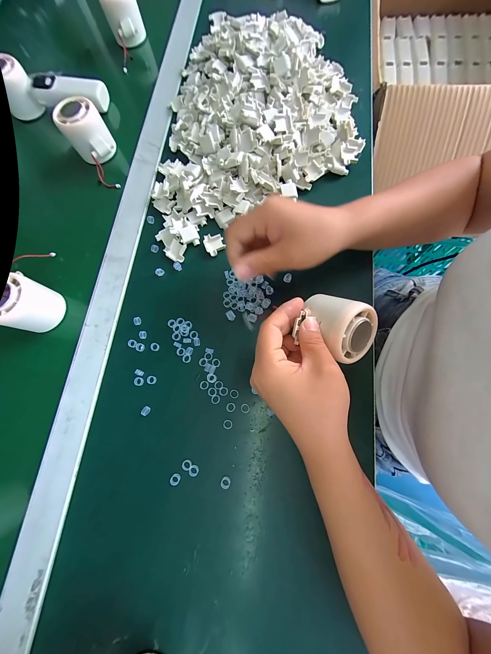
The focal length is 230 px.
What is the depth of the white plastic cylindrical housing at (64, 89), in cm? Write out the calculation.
Edges: (32, 88), (109, 96)
Physical size ≈ 12.1 cm
Apparent size = √((109 − 32)² + (96 − 88)²) = 77 px
Distance from the camera = focal length × physical size ÷ apparent size = 230 × 12.1 ÷ 77 = 36.1 cm
